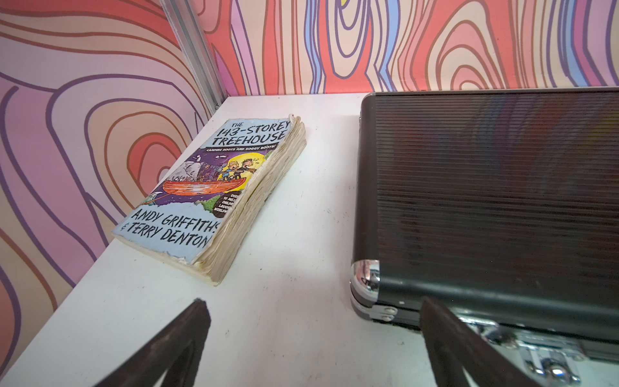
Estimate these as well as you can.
Where is the larger black case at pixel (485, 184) relative to my fingertips, in my own frame in inches? Use a full sentence.
=> The three-part move needed to put the fingertips on the larger black case is 4.7 inches to the right, 1.0 inches up and 2.8 inches forward.
Hey, is the paperback book within 16 inches of your fingertips right now? Answer yes or no.
=> yes
